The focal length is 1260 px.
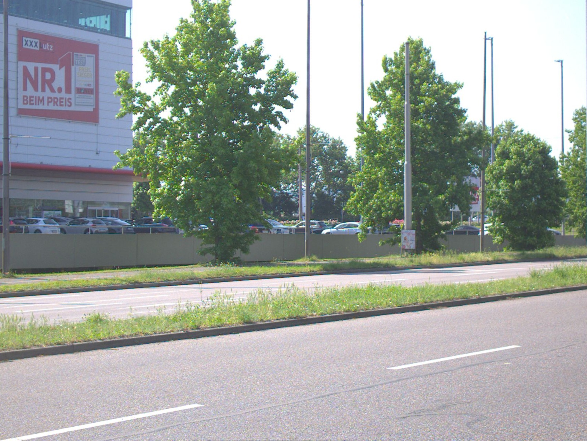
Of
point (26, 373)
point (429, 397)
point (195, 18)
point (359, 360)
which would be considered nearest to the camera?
point (429, 397)

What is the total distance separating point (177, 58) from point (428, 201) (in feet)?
55.1

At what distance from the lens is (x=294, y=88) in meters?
47.7

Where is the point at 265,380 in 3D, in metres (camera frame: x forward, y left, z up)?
(12.06, 0.27, -1.52)

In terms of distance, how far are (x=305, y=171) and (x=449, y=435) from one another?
1566 inches

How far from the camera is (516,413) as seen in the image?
10.1 m

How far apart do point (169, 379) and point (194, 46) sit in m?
35.5

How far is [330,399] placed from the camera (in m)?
11.0

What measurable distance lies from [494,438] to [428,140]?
2019 inches

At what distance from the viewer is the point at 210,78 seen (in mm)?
47863

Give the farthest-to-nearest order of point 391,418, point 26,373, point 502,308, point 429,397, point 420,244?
point 420,244
point 502,308
point 26,373
point 429,397
point 391,418

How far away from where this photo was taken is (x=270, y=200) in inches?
1878

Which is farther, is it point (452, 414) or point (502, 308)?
point (502, 308)

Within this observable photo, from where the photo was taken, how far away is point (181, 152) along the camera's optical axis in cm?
4805

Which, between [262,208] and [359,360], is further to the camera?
[262,208]

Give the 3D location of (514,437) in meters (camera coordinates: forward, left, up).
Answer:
(9.13, -1.60, -1.56)

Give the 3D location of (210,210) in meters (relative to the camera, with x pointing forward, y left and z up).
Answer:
(46.84, 3.10, 0.38)

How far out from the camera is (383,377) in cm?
1233

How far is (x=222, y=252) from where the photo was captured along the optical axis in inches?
1880

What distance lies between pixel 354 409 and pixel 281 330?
6730 mm

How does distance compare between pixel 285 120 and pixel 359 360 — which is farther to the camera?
pixel 285 120

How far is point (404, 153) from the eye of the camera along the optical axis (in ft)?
196

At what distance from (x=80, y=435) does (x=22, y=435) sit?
457 millimetres
